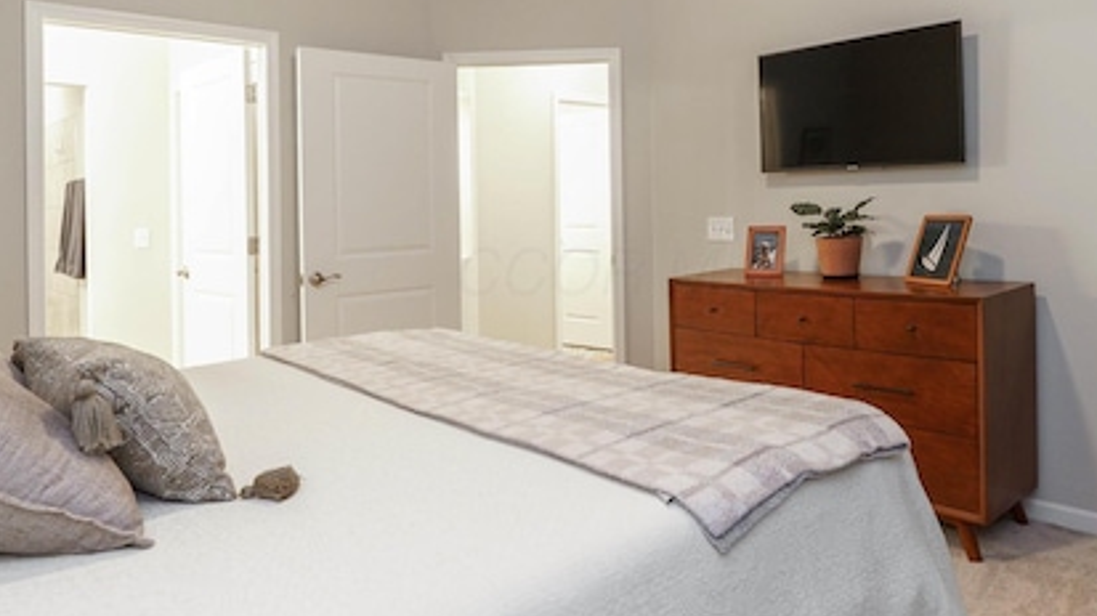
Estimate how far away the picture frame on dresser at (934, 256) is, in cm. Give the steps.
Edge pixels: (947, 213), (928, 287)
Physical size ≈ 28.6 cm
Apparent size = √((947 − 928)² + (287 − 213)²) = 76 px
Focal length ≈ 880 px
Depth = focal length × physical size ÷ apparent size = 880 × 28.6 ÷ 76 = 331.2 cm
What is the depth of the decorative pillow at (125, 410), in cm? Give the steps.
Edge pixels: (28, 338), (234, 499)
Physical size ≈ 38.6 cm
Apparent size = √((234 − 28)² + (499 − 338)²) = 261 px
Depth = focal length × physical size ÷ apparent size = 880 × 38.6 ÷ 261 = 130.1 cm
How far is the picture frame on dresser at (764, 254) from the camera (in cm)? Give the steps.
Edge pixels: (764, 225), (764, 278)
Physical size ≈ 23.4 cm
Apparent size = 278 − 225 = 53 px
Depth = focal length × physical size ÷ apparent size = 880 × 23.4 ÷ 53 = 388.5 cm
